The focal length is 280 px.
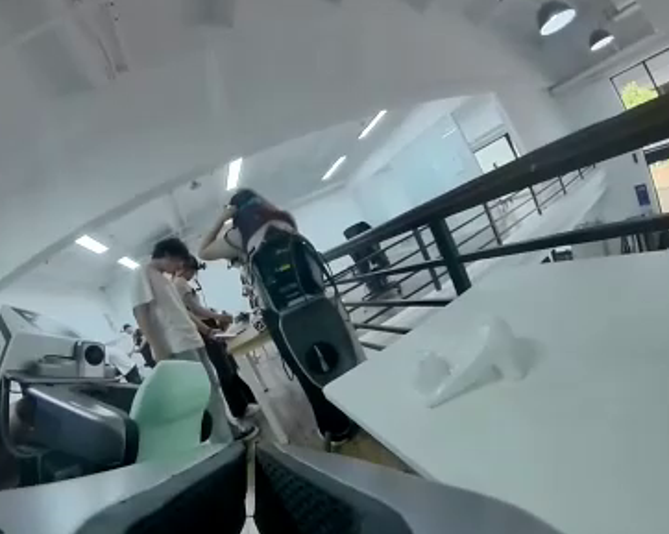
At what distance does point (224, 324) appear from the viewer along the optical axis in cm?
224.8

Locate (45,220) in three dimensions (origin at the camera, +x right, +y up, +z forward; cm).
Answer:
(-247.5, 52.9, 163.9)

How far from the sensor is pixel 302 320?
1402mm

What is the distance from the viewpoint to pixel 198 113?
232.1 centimetres

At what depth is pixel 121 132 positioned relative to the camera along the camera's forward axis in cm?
198.0

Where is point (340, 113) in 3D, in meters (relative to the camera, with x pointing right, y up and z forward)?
(0.135, 1.722, 3.085)

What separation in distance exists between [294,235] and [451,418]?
1.235 meters

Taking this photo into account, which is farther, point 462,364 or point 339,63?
point 339,63

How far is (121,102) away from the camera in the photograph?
195.3cm

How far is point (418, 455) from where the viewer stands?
0.305m

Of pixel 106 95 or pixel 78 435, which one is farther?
pixel 106 95

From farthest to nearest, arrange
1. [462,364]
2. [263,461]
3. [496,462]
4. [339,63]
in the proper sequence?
[339,63] > [462,364] > [496,462] > [263,461]

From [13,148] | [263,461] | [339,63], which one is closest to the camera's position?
[263,461]

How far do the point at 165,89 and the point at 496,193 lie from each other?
279.7 centimetres

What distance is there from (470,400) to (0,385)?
509 millimetres

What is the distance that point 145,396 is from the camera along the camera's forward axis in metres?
0.109

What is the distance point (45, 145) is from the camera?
1613 millimetres

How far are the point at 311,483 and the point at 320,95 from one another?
3.445 metres

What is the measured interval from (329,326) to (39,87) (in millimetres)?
3055

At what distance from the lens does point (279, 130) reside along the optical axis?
2750mm

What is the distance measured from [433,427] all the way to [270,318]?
1.184 meters

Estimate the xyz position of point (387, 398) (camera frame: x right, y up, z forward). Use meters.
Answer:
(0.099, -0.221, 0.461)

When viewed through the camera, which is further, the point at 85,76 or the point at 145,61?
the point at 145,61
